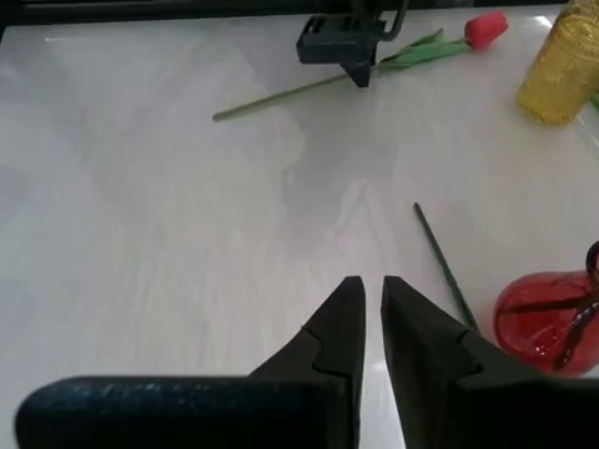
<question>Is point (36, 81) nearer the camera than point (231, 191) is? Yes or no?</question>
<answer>no</answer>
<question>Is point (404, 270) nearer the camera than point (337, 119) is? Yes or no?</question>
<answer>yes</answer>
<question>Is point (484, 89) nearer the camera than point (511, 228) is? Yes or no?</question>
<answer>no</answer>
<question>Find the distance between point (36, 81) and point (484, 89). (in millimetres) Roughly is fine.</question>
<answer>444 mm</answer>
